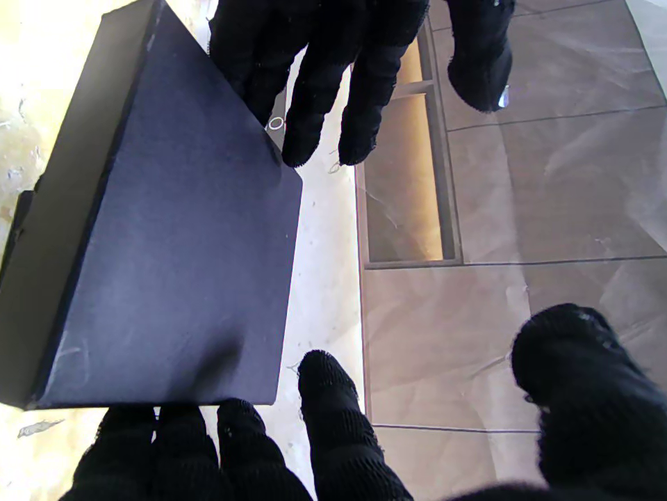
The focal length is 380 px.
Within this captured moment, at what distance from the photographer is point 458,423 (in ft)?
1.78

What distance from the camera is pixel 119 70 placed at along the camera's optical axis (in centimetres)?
9.4

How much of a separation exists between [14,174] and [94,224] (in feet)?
0.89

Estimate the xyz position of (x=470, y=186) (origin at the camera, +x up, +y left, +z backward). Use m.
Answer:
(0.097, -0.206, -0.606)

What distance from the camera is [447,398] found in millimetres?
550

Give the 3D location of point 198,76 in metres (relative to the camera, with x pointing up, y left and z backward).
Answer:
(0.054, 0.042, -0.113)

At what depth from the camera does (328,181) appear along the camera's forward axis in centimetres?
63.9

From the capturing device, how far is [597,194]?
56.7 centimetres

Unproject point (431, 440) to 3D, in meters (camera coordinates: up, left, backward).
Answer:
(-0.262, -0.133, -0.541)

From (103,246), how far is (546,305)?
0.60 m

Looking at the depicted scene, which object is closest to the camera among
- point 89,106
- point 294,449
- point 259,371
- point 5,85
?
point 89,106

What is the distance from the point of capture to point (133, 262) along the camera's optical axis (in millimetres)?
93

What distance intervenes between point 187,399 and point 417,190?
0.55 metres

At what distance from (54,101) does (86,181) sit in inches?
12.35

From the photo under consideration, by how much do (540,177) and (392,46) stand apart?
0.49 m

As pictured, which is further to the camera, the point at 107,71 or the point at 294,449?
the point at 294,449

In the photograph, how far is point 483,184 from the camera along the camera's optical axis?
605mm

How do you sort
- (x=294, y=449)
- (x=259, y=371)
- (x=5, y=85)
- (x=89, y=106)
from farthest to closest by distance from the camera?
(x=294, y=449) > (x=5, y=85) > (x=259, y=371) > (x=89, y=106)

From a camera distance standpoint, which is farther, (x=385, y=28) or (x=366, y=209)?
(x=366, y=209)

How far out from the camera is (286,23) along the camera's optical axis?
0.16m

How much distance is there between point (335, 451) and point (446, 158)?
58.5 centimetres

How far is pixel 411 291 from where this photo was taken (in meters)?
0.58

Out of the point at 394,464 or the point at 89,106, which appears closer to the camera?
the point at 89,106
